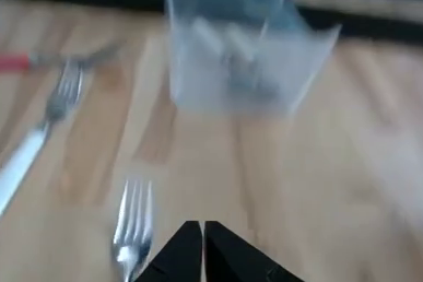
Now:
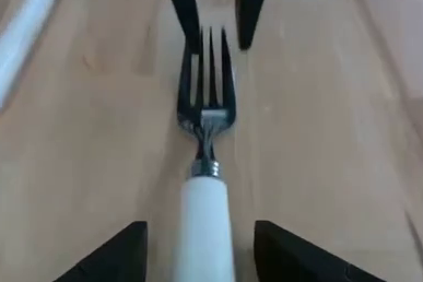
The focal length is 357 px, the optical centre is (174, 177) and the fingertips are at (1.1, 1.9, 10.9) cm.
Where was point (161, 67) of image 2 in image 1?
[110, 201]
